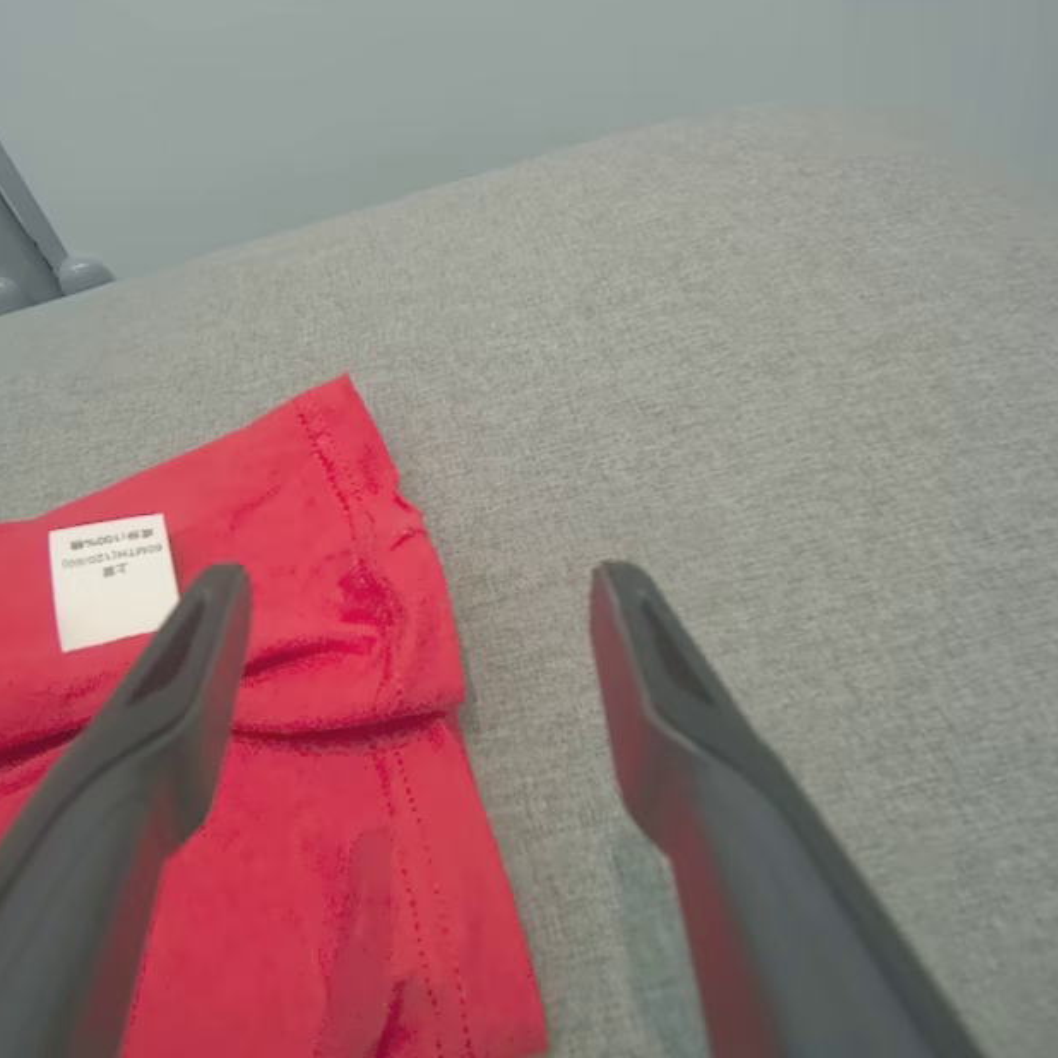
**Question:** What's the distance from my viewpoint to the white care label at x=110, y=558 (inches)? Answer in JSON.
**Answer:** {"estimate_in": 7.7}

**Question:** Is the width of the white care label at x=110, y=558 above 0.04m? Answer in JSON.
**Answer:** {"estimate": false}

